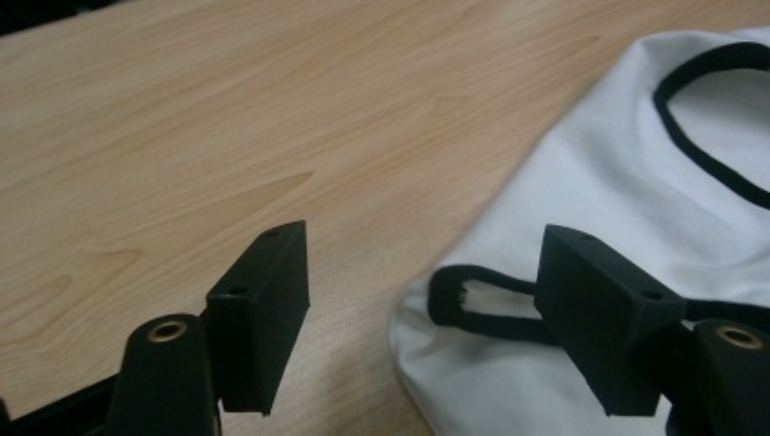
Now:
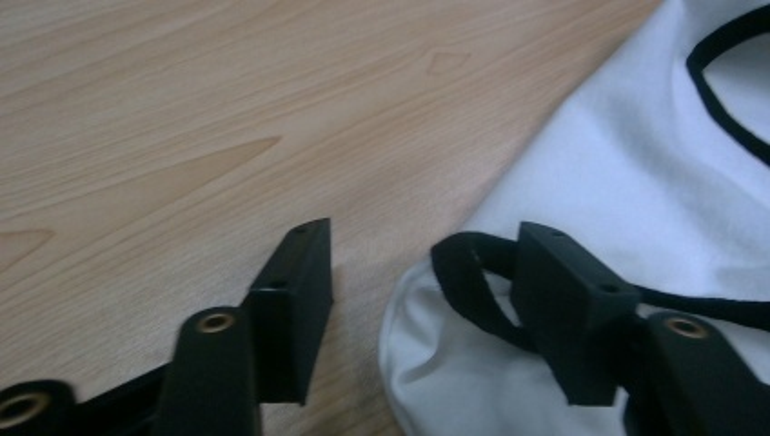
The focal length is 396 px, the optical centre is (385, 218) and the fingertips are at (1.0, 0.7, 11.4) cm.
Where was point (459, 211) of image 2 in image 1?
[458, 227]
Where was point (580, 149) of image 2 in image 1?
[559, 174]
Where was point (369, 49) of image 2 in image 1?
[383, 97]
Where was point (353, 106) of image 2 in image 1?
[370, 144]
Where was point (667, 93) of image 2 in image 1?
[632, 124]
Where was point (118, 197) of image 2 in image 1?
[189, 223]
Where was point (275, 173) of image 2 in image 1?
[309, 201]
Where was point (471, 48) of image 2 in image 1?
[468, 91]
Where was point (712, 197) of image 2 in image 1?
[671, 210]
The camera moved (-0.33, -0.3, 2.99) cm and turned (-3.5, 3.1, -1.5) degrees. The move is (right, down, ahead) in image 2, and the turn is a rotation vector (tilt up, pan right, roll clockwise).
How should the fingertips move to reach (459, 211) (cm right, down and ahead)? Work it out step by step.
Same point in image 1: (458, 227)
Lens distortion: small
Corrected for the turn = (458, 227) rotated by (3.5, -3.1, 1.5) degrees = (436, 204)
Disparity in x = 436 - 459 = -23 px
Pixels from centre = 436 - 385 = 51 px
Depth = (focal length · move right - pixels from centre · move ahead) / disparity = (396 · (-0.33) - 51 · 2.99) / (-23) = (-130.68 - 152.49) / (-23) = -283.17 / (-23) = 12.3 cm
Right of the camera = (x - centre x) · depth / focal length = (459 - 385) · 12.3 / 396 = 2.3 cm
Down from the camera = (y - centre y) · depth / focal length = (211 - 218) · 12.3 / 396 = -0.2 cm
From the fingertips = (right, down, depth) - fingertips = (2.3, -0.2, 12.3) - (1.0, 0.7, 11.4) = (1.3, -0.9, 0.9) cm
If I closed now, would that point be between the fingertips? maybe
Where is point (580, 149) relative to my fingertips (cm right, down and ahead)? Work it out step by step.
Same point in image 1: (559, 174)
Lens distortion: small
Corrected for the turn = (559, 174) rotated by (3.5, -3.1, 1.5) degrees = (537, 155)
Disparity in x = 537 - 580 = -43 px
Pixels from centre = 537 - 385 = 152 px
Depth = (focal length · move right - pixels from centre · move ahead) / disparity = (396 · (-0.33) - 152 · 2.99) / (-43) = (-130.68 - 454.48) / (-43) = -585.16 / (-43) = 13.6 cm
Right of the camera = (x - centre x) · depth / focal length = (580 - 385) · 13.6 / 396 = 6.7 cm
Down from the camera = (y - centre y) · depth / focal length = (149 - 218) · 13.6 / 396 = -2.4 cm
From the fingertips = (right, down, depth) - fingertips = (6.7, -2.4, 13.6) - (1.0, 0.7, 11.4) = (5.7, -3.1, 2.2) cm
If I closed now, would that point be between the fingertips? no
